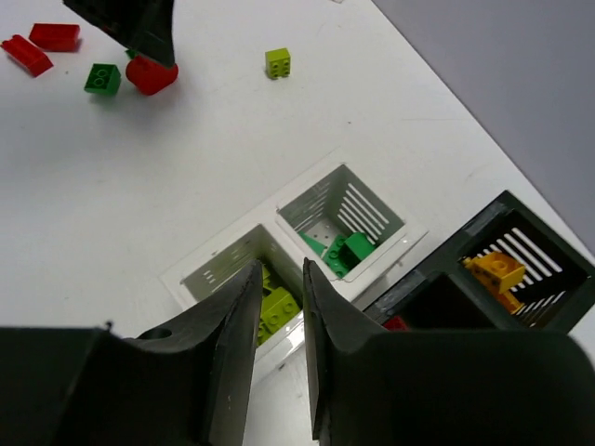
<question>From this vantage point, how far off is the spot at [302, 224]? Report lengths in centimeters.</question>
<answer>It's roughly 37.1 cm from the lens.</answer>
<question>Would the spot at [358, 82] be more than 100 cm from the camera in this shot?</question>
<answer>no</answer>
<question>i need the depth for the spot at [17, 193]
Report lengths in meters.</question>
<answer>About 0.435 m from the camera.</answer>
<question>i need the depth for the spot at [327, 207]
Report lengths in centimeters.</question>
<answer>38.2 cm or so.</answer>
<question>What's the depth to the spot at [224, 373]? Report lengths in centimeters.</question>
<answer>Looks like 8.3 cm.</answer>
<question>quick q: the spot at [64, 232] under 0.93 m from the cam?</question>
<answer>yes</answer>
